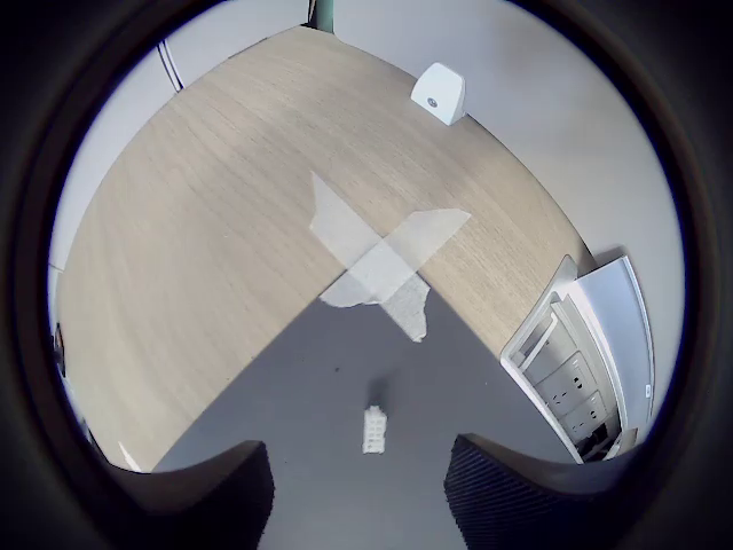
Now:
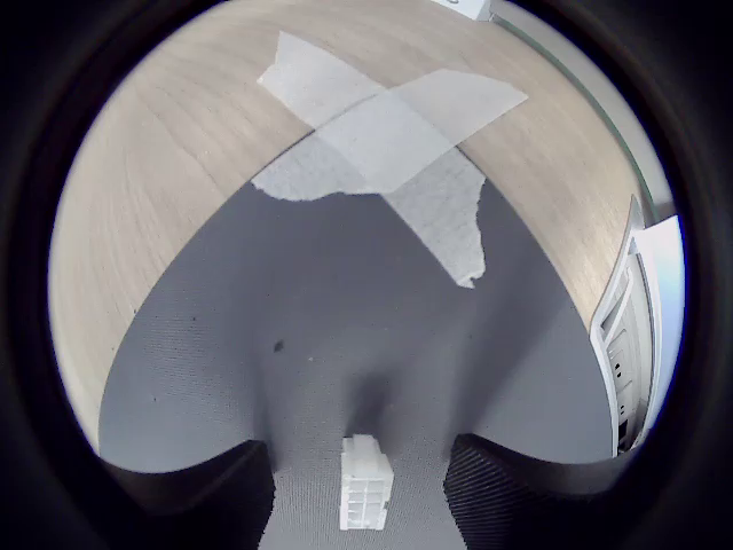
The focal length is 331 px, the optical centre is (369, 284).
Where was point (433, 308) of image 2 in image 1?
[403, 351]
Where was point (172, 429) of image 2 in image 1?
[273, 416]
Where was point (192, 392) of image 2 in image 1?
[292, 393]
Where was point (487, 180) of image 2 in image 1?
[431, 288]
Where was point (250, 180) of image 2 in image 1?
[318, 296]
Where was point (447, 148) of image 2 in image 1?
[411, 274]
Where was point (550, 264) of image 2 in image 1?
[467, 325]
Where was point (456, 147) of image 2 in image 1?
[416, 272]
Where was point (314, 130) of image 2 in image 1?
[346, 269]
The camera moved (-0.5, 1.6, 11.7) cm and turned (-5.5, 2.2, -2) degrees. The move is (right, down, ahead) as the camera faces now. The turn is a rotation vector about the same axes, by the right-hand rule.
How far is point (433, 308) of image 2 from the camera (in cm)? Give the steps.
Match in image 1: (403, 351)
Lens distortion: small
With the camera's turn undone = (403, 351) rotated by (5.5, -2.2, 2) degrees = (388, 319)
Shift in x = 388 - 433 = -45 px
Pixels from centre = 388 - 369 = 19 px
Depth = (focal length * move right - pixels from centre * move ahead) / shift = (331 * (-0.5) - 19 * 11.7) / (-45) = (-165.5 - 222.3) / (-45) = -387.8 / (-45) = 8.6 cm
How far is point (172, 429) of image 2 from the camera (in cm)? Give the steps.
Match in image 1: (273, 416)
Lens distortion: too large to triangulate
Depth by eye ~ 7.5 cm
